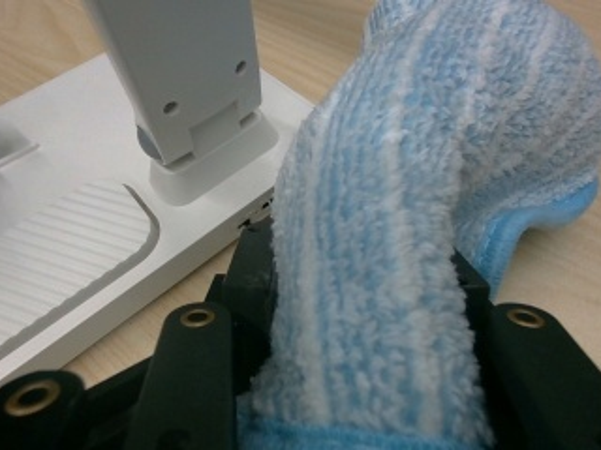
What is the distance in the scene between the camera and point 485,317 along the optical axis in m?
0.072

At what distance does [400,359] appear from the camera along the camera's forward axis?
61 mm

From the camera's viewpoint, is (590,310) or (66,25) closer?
(590,310)

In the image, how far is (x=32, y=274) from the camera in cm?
12.4

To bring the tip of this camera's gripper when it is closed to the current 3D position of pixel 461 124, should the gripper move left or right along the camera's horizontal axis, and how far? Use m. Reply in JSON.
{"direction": "right", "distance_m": 0.023}

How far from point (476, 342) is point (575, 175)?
0.176 feet

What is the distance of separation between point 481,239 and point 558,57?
1.67 inches

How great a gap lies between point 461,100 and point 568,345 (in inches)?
1.92

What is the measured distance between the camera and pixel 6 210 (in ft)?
0.475

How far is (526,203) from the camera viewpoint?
97 mm

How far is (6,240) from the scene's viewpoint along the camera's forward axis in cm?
13.2

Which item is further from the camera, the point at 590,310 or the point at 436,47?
the point at 590,310

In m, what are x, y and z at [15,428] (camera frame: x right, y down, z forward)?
(-0.036, 0.026, 0.051)

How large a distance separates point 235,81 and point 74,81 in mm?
103

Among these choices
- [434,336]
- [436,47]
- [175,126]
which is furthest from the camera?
[175,126]

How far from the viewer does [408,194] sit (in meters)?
0.073

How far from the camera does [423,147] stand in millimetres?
77

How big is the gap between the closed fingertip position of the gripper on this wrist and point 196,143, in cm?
5.5

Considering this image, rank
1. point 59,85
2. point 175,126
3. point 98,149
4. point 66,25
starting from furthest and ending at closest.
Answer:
point 66,25 > point 59,85 > point 98,149 > point 175,126

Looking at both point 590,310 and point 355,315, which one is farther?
point 590,310

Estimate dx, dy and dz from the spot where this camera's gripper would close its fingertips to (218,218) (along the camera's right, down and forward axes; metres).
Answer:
(-0.036, -0.009, 0.024)

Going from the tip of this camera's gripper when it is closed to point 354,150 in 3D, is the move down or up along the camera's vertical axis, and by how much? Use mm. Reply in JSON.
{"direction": "up", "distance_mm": 21}

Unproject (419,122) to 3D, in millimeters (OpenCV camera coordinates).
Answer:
(23, -20, 78)

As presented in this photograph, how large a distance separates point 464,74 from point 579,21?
0.175 m

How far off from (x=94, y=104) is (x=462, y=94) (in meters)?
0.153

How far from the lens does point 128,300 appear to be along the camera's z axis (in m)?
0.126

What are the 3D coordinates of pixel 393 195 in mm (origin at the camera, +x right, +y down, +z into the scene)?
(17, -5, 73)
